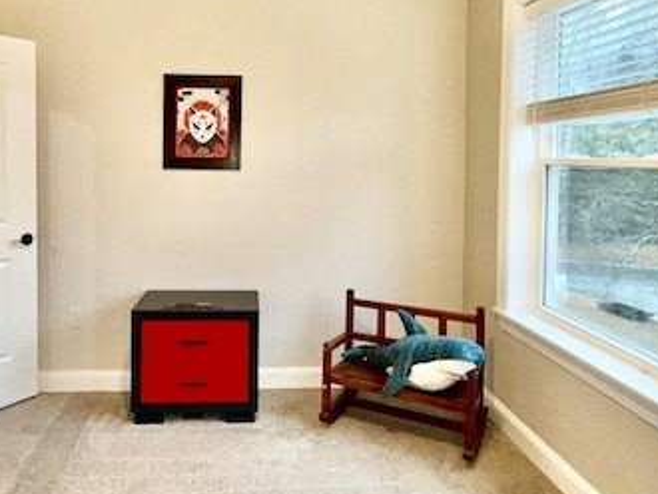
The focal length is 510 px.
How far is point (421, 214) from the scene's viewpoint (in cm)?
303

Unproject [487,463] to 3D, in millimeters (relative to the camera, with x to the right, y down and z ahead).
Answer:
(647, 886, 2436)

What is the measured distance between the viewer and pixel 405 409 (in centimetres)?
275

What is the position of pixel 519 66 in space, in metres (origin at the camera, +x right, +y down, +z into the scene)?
(0.88, -0.86, 2.43)

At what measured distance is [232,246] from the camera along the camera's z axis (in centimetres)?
289

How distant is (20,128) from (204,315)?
52.4 inches

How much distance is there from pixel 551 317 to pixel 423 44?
155 cm

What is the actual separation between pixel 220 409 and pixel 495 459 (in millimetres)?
1268

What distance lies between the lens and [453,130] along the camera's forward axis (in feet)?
9.75

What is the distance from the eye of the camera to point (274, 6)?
2674 millimetres

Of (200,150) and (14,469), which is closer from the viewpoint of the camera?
(14,469)

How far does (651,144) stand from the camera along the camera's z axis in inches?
74.6

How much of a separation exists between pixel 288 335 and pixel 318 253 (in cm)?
50

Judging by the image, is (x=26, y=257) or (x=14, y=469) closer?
(x=14, y=469)

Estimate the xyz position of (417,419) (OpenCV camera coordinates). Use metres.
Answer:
(0.40, 0.79, 2.67)

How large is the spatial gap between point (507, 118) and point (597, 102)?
0.52 meters

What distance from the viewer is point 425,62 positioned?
2868 mm

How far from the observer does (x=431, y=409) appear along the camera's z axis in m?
2.78

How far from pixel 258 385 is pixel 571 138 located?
1937mm

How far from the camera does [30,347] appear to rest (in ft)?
8.73

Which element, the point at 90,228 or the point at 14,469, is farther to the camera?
the point at 90,228
